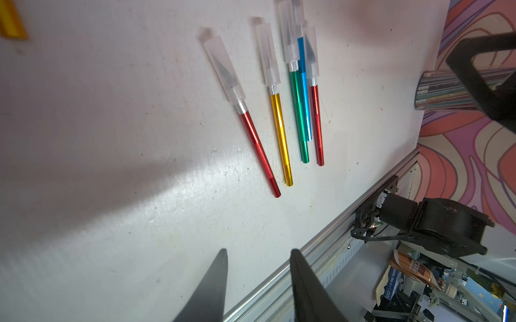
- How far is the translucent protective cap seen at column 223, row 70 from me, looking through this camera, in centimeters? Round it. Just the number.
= 12
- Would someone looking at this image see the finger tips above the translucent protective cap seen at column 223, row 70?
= no
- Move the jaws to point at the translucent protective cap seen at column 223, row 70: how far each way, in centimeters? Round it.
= left: 2; up: 8
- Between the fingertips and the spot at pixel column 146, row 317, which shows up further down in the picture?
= the spot at pixel column 146, row 317
